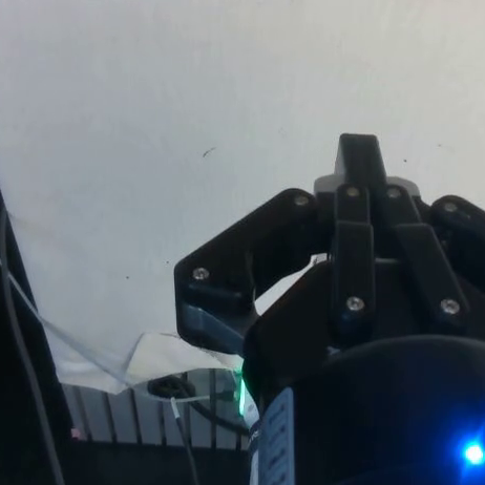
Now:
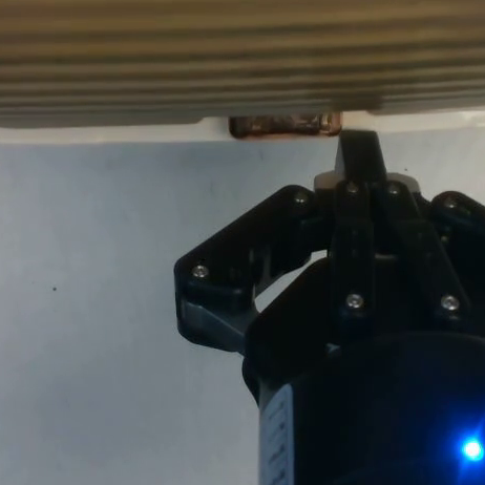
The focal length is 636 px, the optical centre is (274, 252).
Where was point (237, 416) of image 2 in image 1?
[285, 62]
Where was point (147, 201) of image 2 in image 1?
out of view
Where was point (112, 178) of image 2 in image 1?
out of view
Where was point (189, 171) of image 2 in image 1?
out of view
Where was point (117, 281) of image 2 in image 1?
out of view
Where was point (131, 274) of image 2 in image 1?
out of view
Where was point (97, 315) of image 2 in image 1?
out of view
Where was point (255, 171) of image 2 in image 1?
out of view
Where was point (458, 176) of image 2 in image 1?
out of view
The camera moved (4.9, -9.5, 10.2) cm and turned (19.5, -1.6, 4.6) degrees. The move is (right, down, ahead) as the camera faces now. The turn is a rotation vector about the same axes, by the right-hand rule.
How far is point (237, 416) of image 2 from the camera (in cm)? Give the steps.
Match in image 1: (285, 62)
Lens distortion: small
Corrected for the turn = (285, 62) rotated by (-19.5, 1.6, -4.6) degrees = (296, 283)
Disparity in y = 283 − 416 = -133 px
Pixels from centre = 283 − 252 = 31 px
Depth = (focal length × move down − pixels from centre × move ahead) / disparity = (636 × (-9.5) − 31 × 10.2) / (-133) = (-6042 − 316.2) / (-133) = -6358.2 / (-133) = 47.8 cm
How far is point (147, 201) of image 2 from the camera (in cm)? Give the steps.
Match in image 1: out of view, so can't triangulate
Depth by eye ≈ 41.2 cm
